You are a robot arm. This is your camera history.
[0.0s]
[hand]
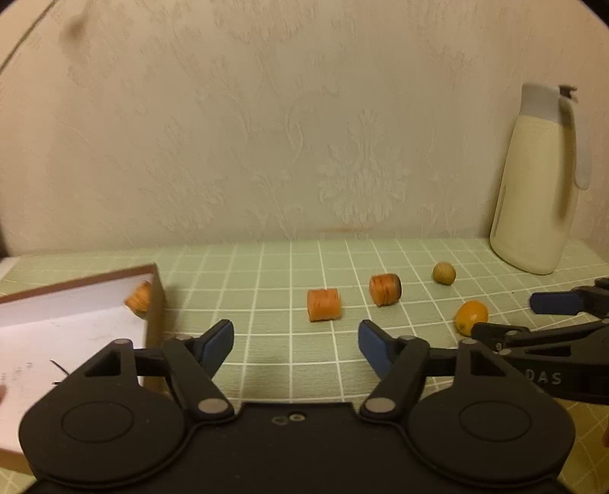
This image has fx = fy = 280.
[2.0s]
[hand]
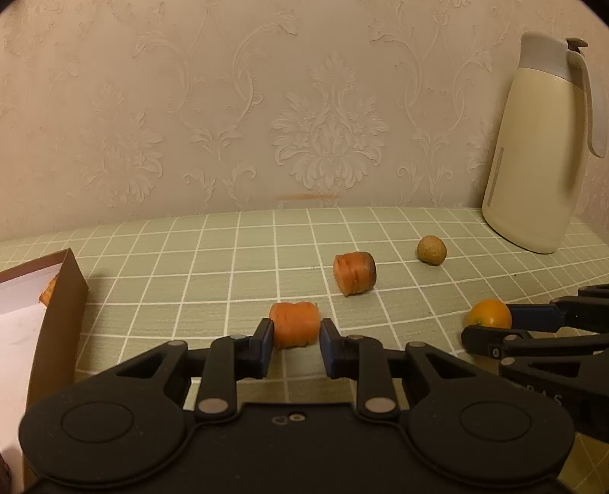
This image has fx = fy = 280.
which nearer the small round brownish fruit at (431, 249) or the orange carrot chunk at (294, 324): orange carrot chunk
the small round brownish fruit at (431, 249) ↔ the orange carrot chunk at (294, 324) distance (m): 0.15
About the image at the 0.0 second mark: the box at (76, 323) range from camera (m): 0.24
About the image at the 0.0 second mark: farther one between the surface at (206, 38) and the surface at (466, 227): surface at (466, 227)
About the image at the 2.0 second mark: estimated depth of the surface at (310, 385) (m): 0.15
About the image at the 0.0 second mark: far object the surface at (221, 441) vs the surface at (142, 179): surface at (142, 179)
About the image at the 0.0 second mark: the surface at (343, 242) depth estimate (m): 0.40
